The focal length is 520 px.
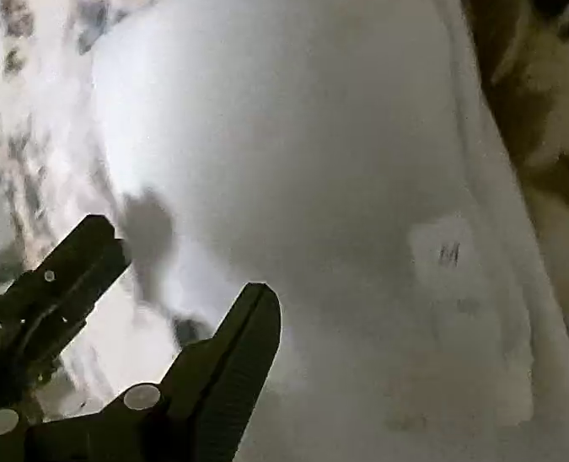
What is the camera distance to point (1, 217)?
176.4 cm

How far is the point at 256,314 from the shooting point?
4.38 inches

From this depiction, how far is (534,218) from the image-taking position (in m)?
0.15

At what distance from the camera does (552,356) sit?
15.1cm

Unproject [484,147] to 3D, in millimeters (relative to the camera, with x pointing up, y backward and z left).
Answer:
(25, -148, -60)

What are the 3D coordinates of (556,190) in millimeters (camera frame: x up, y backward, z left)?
(11, -139, -80)

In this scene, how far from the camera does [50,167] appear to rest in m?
0.50

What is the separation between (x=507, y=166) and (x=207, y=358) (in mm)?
105

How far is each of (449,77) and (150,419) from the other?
12.4cm

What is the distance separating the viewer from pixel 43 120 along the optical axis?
0.49m

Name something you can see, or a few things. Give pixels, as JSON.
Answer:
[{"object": "size label", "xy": [450, 255]}]

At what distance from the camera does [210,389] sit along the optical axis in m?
0.09

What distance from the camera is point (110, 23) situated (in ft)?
1.05
